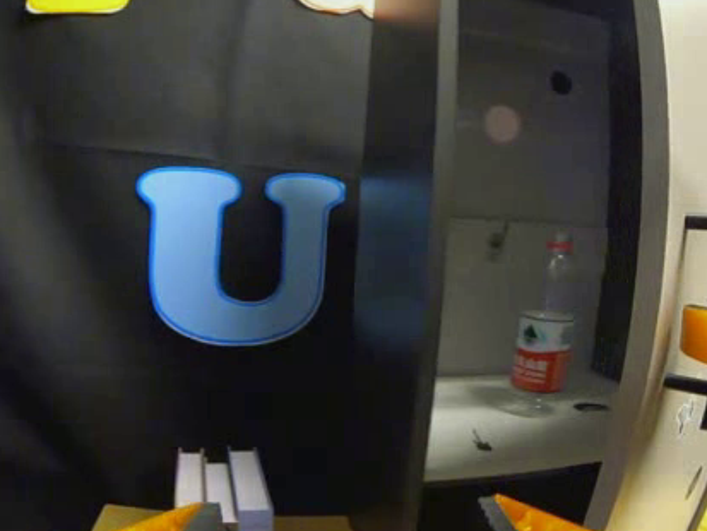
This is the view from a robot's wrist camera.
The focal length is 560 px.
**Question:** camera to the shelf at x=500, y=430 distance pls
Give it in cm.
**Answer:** 56.5 cm

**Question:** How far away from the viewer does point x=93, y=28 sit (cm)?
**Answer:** 73.9 cm

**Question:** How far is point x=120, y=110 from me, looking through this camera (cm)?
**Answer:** 76.6 cm

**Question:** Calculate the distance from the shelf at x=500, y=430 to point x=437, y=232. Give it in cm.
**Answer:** 28.9 cm

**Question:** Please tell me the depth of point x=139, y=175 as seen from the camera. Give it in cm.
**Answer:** 78.2 cm

